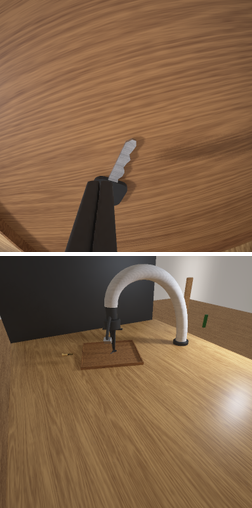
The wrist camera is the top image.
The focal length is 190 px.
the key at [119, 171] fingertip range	0.02 m.
